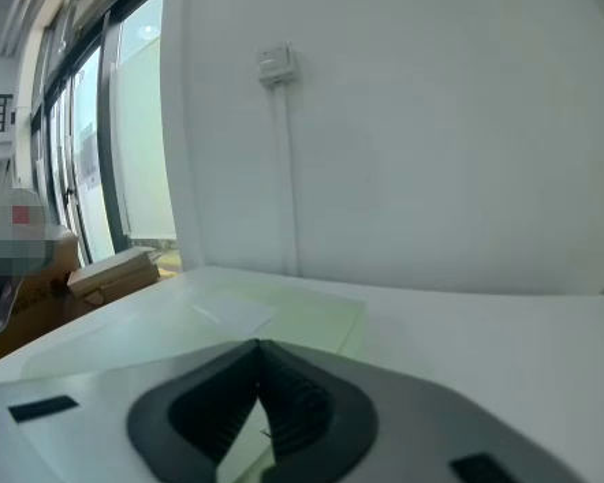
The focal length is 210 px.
Which object has the greater depth, the surface at (159,131) or the surface at (258,107)? Answer in a sentence.
Of the surface at (159,131) and the surface at (258,107), the camera is farther from the surface at (159,131).
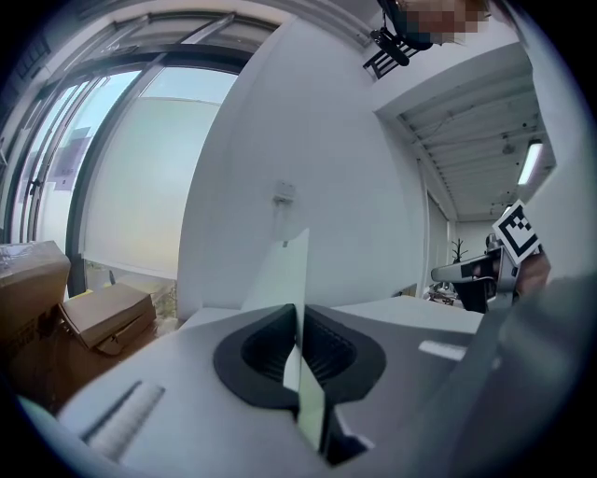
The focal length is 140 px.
Which object has the greater depth, the surface at (369,118) or the surface at (311,192)? Answer in a sentence.
Of the surface at (369,118) and the surface at (311,192), the camera is farther from the surface at (369,118).
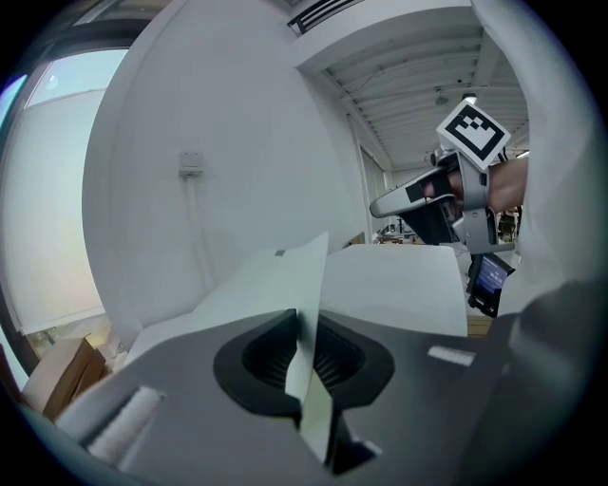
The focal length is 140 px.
Which object has the greater depth, the surface at (379,152) or the surface at (288,181)? Answer in a sentence.
Of the surface at (379,152) and the surface at (288,181), the camera is farther from the surface at (379,152).
